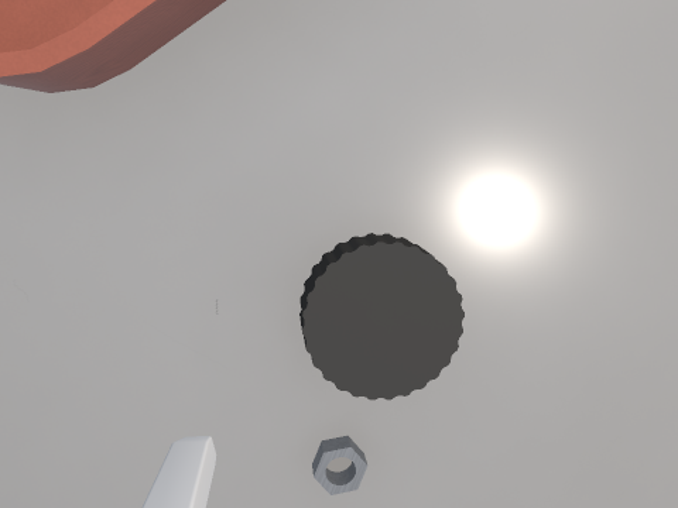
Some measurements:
viewer distance to point x=164, y=54: 180mm.
viewer distance to the cap near x=380, y=316: 183mm.
viewer distance to the nut near x=343, y=477: 206mm.
viewer distance to point x=230, y=192: 189mm.
viewer distance to point x=291, y=196: 191mm.
viewer distance to point x=348, y=268: 180mm.
camera-to-point x=151, y=0 distance: 139mm.
point x=540, y=384 observed depth: 213mm.
